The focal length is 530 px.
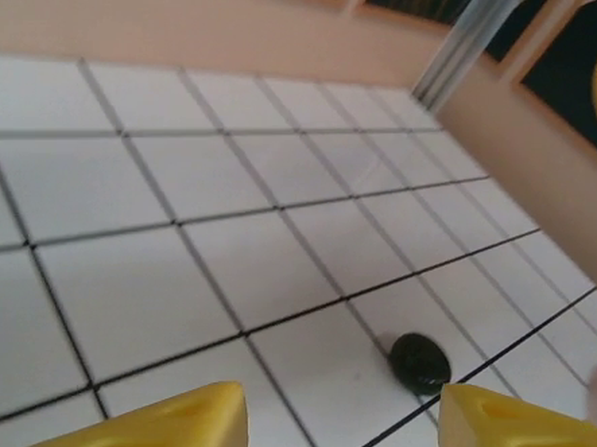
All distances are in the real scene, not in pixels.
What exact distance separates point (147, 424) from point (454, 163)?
0.684m

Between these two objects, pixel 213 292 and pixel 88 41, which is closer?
pixel 213 292

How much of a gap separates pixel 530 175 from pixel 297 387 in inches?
21.98

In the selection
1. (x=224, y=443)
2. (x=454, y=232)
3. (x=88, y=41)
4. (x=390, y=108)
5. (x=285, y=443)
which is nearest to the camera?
(x=224, y=443)

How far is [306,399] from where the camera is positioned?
0.341 m

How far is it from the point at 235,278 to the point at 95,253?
9.5cm

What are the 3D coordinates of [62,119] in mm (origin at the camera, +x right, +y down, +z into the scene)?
(-182, -81, 421)

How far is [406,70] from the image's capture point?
790 millimetres

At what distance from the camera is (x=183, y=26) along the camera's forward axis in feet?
1.698

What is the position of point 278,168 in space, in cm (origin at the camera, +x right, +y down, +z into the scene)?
(-1.8, -5.2, 50.7)

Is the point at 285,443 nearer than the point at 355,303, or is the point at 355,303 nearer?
the point at 285,443

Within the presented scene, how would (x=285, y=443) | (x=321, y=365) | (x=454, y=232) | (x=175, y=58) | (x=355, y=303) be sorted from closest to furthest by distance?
(x=285, y=443), (x=321, y=365), (x=355, y=303), (x=175, y=58), (x=454, y=232)

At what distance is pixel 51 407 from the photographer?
0.272 m

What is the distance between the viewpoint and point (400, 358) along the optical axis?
1.258ft

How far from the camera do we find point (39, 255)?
32.9 centimetres

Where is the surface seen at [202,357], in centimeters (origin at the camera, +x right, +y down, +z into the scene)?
(-5.8, 8.1, 32.9)

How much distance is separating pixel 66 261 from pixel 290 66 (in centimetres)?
39.6

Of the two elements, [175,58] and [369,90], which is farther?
[369,90]

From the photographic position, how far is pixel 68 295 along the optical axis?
12.52 inches

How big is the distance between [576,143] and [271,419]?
59.7cm

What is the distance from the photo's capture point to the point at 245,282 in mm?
388

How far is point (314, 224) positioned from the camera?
0.473 meters

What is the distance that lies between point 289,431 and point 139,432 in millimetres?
263
